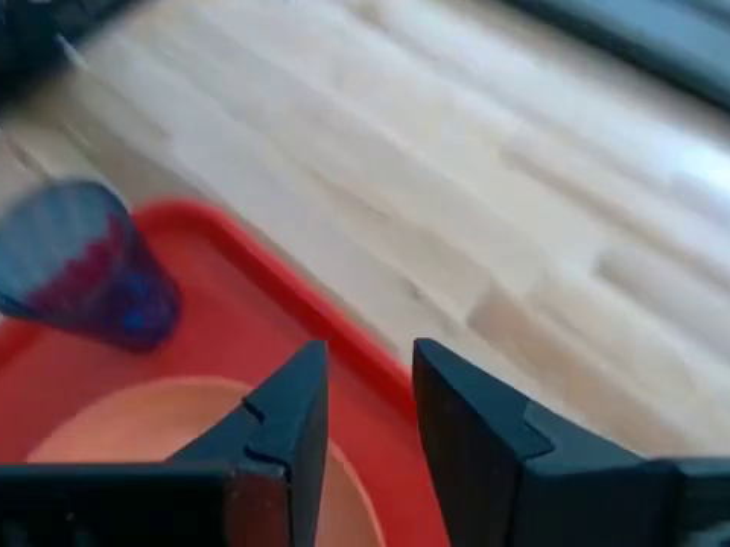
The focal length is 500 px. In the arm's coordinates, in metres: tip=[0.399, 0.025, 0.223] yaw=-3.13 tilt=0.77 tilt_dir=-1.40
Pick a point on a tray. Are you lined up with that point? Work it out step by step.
Tray: at (34, 373)
Where the gripper would land, going straight down: (396, 440)
Gap right in the image ~ -0.267 m
Gap up in the image ~ 0.049 m
Image right, in the arm's axes = (cos(yaw), sin(yaw)) = (cos(-3.13), sin(-3.13)) = (-1.000, -0.012)
Image up, in the arm's axes = (-sin(yaw), cos(yaw)) = (0.012, -1.000)
Move = gap right * image right + gap up * image up = -0.267 * (-1.000, -0.012) + 0.049 * (0.012, -1.000) = (0.268, -0.046) m
New position = tip + move = (0.399, 0.025) + (0.268, -0.046) = (0.667, -0.021) m
Distance to move = sqrt(0.268**2 + (-0.046)**2) = 0.272 m
Lined up (within 0.02 m)? 0.272 >= 0.02, so no
